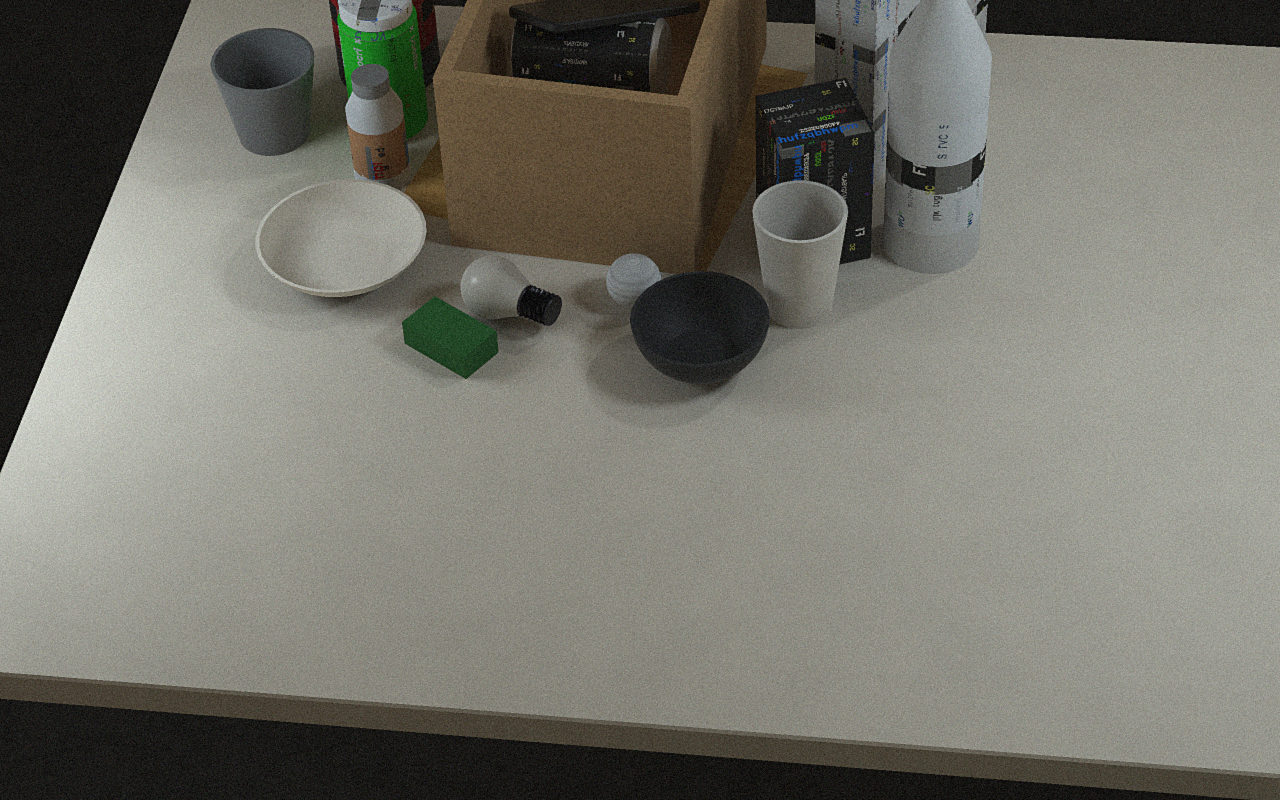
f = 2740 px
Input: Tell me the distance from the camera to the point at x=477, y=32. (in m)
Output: ~2.15 meters
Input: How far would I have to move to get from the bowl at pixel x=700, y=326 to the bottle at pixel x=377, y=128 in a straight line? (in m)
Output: ~0.32 meters
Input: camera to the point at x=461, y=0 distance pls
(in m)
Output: ~3.59 meters
